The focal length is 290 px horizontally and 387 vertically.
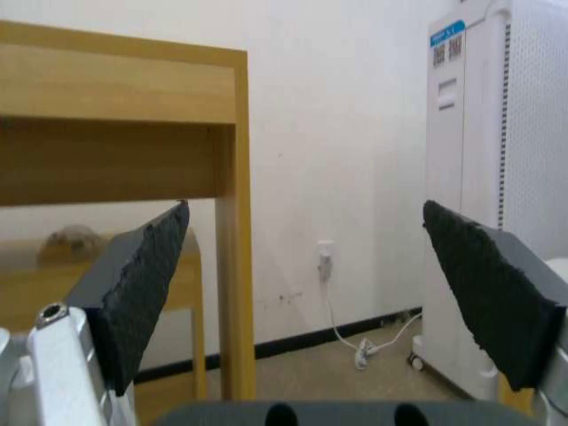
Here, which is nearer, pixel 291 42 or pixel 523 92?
pixel 523 92

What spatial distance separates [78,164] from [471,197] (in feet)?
3.836

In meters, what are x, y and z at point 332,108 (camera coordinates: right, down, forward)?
(0.227, -0.371, 1.365)

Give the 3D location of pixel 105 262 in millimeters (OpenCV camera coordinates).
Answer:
(-55, 11, 88)

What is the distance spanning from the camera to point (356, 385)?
113.4cm

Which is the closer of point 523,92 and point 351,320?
point 523,92

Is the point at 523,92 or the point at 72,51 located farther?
the point at 523,92

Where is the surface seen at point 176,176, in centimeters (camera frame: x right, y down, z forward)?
(-31.2, -7.8, 82.3)

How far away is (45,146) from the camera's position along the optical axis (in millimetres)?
703

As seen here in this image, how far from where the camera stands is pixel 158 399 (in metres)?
0.888

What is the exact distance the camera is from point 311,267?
1.365 m

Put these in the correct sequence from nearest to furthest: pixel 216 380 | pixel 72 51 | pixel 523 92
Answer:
pixel 72 51 < pixel 523 92 < pixel 216 380

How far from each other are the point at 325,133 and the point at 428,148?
1.478 feet

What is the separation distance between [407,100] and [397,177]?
1.024ft

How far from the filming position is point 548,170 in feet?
3.083

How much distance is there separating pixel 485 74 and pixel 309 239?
31.65 inches

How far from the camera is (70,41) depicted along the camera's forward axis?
1.389ft

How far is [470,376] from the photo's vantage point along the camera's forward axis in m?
0.981

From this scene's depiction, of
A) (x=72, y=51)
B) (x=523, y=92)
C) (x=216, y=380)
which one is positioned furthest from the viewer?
(x=216, y=380)

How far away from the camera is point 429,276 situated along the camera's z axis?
113.5cm

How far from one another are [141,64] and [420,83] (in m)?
1.483

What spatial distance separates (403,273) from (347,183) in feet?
1.770

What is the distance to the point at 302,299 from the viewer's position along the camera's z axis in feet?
4.457
